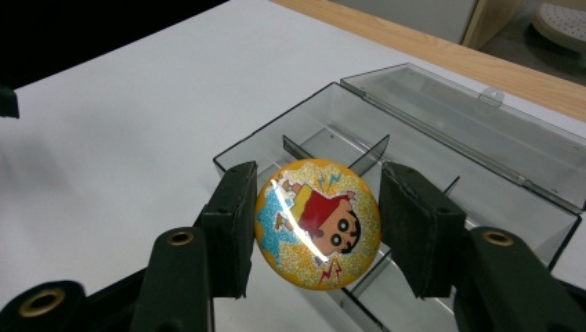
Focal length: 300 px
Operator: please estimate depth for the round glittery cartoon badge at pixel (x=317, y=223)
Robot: 8.6cm
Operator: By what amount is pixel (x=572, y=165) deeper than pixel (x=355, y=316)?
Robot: 7.2cm
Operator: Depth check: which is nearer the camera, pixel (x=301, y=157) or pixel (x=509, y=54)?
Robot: Pixel (x=301, y=157)
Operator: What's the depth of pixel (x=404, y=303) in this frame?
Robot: 17.8cm
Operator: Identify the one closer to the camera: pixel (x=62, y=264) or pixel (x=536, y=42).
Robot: Pixel (x=62, y=264)
